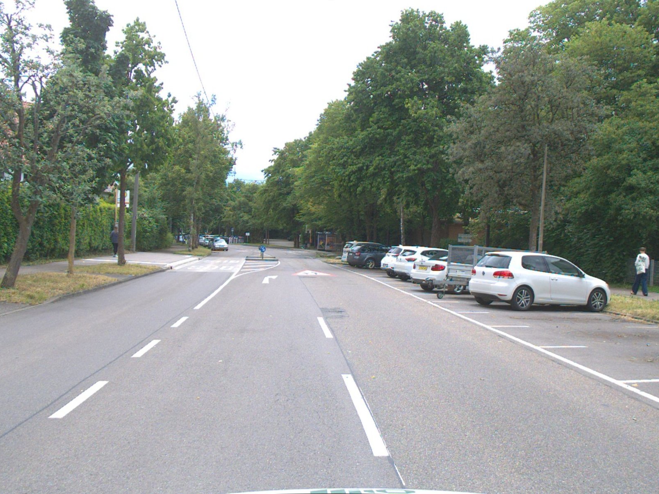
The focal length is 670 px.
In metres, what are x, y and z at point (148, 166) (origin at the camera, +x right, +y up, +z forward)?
(-7.98, 3.38, 29.26)

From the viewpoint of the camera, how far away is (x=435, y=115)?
36.2m

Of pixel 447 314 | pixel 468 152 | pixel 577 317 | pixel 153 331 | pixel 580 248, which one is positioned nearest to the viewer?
pixel 153 331

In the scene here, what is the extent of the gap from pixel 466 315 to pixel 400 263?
1340 centimetres

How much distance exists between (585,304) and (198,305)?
395 inches

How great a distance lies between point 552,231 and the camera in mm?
34487

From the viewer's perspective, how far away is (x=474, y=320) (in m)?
14.1

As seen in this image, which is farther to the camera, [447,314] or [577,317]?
[577,317]

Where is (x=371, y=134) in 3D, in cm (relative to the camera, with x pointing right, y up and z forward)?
(239, 610, 3772)

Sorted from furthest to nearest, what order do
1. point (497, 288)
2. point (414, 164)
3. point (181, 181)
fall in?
point (181, 181) → point (414, 164) → point (497, 288)

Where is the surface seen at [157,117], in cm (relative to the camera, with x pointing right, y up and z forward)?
(-711, 509, 2737)

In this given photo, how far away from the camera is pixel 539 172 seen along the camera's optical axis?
29.0 m

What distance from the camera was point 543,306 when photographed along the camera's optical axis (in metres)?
18.6

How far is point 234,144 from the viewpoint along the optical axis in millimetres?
73045

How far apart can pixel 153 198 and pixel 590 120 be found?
128ft

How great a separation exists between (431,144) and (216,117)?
30.2m

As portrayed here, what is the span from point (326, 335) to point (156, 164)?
19.7 meters

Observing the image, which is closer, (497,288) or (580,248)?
(497,288)

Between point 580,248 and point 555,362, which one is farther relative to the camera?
point 580,248

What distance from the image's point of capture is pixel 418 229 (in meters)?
70.8

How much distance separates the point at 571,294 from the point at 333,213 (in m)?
52.4

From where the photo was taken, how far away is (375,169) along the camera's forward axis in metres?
37.3

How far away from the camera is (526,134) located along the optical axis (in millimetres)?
25546
